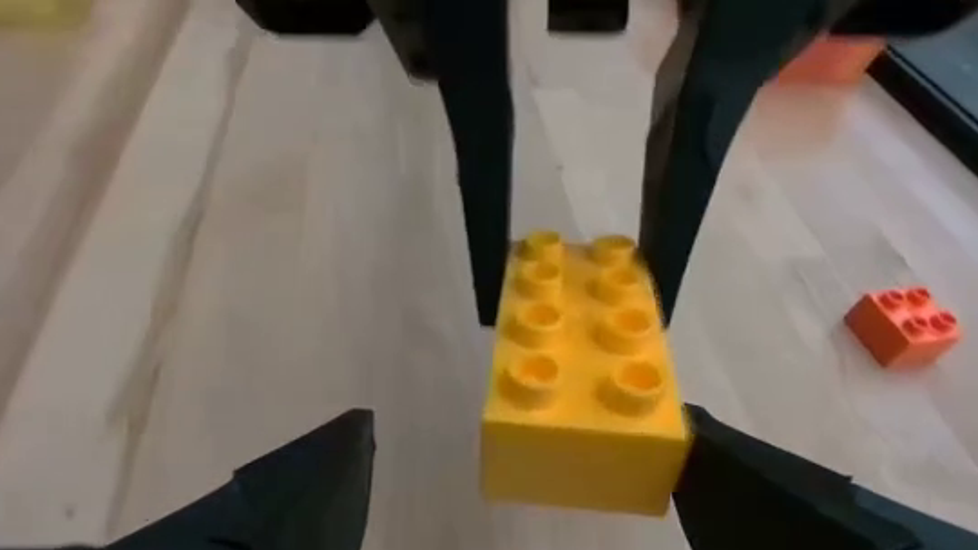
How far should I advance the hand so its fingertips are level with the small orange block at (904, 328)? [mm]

151

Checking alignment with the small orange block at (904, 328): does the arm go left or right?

right

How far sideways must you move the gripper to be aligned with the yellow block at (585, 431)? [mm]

8 right

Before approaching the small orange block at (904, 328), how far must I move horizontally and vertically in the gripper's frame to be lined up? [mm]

186 right, then 36 down

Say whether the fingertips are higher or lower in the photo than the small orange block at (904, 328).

lower

